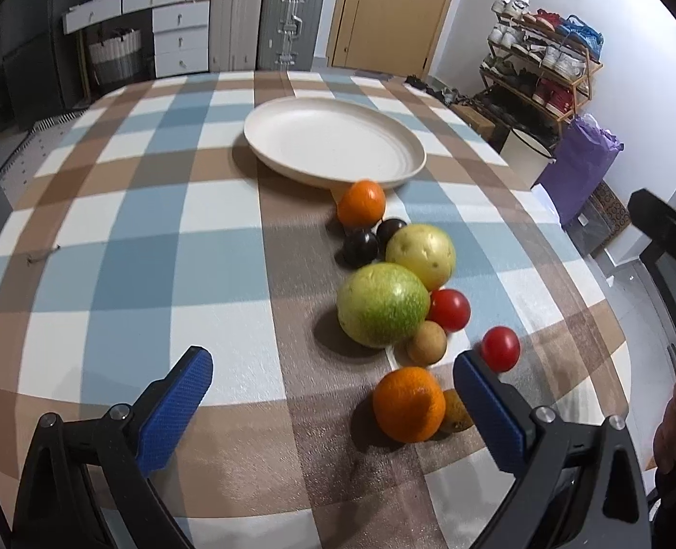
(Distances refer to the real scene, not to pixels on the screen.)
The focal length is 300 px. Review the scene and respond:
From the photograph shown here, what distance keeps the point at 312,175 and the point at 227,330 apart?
154 millimetres

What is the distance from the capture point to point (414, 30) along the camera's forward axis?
2175 millimetres

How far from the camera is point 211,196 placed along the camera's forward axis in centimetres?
25.8

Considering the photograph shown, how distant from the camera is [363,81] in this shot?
574 millimetres

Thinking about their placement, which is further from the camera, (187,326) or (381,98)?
(381,98)

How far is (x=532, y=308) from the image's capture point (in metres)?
0.25

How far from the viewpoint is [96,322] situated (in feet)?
0.53

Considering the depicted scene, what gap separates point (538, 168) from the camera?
3.885 feet

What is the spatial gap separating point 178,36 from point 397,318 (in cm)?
214.0

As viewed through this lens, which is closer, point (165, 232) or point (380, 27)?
point (165, 232)

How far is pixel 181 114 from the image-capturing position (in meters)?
0.35

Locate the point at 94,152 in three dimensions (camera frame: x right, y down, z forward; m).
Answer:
(-0.330, -0.164, 0.274)

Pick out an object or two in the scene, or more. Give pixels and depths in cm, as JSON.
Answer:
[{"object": "empty round cream plate", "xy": [292, 123], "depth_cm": 35.8}]

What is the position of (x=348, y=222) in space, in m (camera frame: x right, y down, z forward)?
(0.009, -0.044, 0.248)

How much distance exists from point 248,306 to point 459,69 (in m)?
3.15

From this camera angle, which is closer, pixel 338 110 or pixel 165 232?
pixel 165 232

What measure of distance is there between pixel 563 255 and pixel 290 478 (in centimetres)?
41.6

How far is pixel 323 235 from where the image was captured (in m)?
0.26
